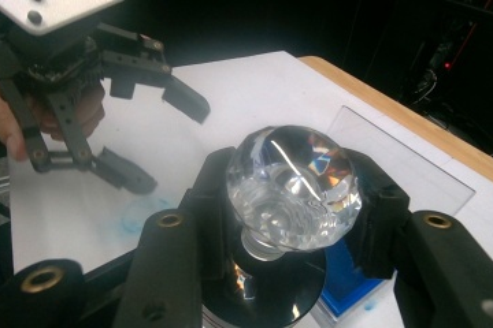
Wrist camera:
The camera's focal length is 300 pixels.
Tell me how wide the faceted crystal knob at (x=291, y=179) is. 3.6 cm or so.
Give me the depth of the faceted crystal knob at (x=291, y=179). The depth is 8.2 cm.
